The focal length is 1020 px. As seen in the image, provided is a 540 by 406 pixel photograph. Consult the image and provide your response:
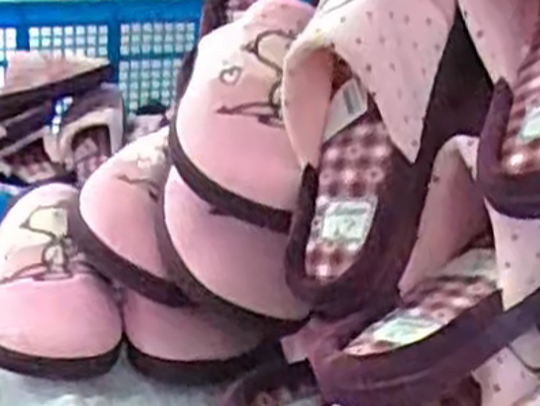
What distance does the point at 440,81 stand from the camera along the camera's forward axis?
53.4cm

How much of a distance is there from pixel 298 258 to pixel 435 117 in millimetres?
108

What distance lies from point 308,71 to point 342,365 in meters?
0.16

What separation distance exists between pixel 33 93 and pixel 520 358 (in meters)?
1.02

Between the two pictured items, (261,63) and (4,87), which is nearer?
(261,63)

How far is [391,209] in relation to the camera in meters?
0.53

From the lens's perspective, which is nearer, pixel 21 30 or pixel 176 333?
pixel 176 333

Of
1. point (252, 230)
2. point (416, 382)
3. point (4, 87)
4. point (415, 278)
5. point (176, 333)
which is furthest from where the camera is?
point (4, 87)

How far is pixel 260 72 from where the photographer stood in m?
0.60

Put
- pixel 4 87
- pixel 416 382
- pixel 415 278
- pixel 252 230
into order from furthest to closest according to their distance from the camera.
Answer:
1. pixel 4 87
2. pixel 252 230
3. pixel 415 278
4. pixel 416 382

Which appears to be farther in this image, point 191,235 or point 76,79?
point 76,79

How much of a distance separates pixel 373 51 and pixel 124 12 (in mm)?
1074

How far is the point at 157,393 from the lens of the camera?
64.3cm

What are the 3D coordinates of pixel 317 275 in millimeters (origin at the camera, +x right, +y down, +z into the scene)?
(25, 38, 537)

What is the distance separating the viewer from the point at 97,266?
64.6cm

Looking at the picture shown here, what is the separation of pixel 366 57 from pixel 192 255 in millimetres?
173

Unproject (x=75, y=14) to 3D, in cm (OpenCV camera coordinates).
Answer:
(-28.3, -27.4, 147.2)

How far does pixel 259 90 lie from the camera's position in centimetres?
60.3

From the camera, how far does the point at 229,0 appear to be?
0.75 m

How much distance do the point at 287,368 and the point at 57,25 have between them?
40.15 inches

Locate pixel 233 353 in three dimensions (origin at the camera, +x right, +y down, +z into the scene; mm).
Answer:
(-23, 95, 648)

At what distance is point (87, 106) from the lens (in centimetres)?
142.6

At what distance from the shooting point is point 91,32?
60.09 inches
